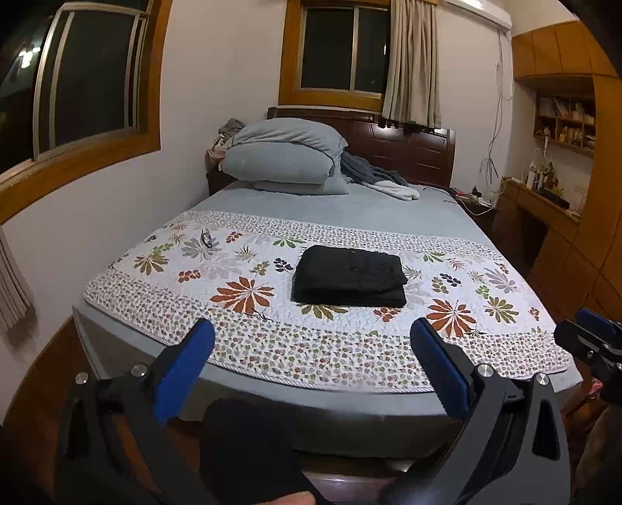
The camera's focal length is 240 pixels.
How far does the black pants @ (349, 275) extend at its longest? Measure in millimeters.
My estimate is 345 millimeters.

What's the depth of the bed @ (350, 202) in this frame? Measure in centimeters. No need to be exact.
144 centimeters.

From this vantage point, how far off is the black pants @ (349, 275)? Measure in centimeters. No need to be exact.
Estimated at 70 centimeters.

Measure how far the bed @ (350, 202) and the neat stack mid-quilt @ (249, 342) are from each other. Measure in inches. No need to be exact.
I'd say 44 inches.

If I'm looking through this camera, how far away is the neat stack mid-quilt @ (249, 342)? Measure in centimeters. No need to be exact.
Somewhere near 52 centimeters.

